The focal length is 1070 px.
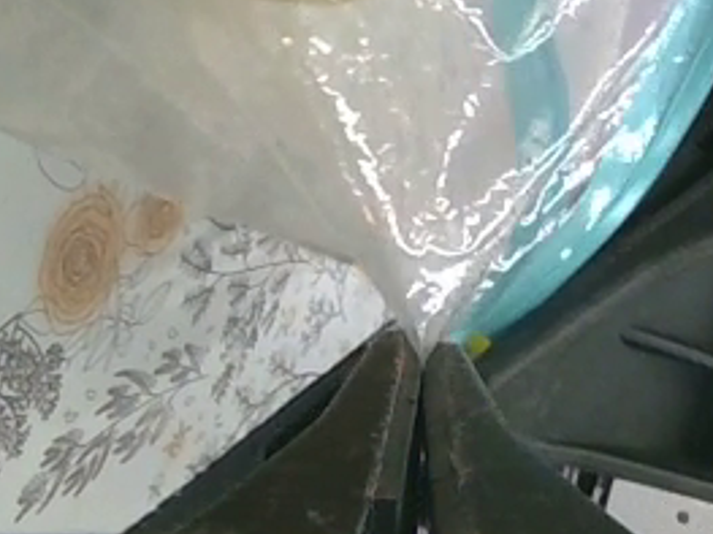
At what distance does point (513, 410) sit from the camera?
0.16 metres

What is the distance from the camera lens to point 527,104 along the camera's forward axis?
0.15m

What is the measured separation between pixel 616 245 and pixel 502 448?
0.08 m

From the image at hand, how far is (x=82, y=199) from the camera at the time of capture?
1.001 feet

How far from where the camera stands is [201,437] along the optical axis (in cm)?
42.0

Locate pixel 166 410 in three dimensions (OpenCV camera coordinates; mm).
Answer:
(-67, 51, 386)

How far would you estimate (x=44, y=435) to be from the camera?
12.46 inches

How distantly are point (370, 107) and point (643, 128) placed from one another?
47 millimetres

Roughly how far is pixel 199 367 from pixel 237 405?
48mm

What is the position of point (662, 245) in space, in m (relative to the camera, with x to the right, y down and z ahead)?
(0.050, -0.004, 0.171)

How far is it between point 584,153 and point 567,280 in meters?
0.02

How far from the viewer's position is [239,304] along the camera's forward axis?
42.4 cm

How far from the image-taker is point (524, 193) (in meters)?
0.15

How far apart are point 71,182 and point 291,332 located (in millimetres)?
200

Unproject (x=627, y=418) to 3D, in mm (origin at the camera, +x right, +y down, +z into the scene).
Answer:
(47, 26, 182)

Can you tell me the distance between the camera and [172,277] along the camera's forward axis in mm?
367

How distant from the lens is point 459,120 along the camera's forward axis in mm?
144
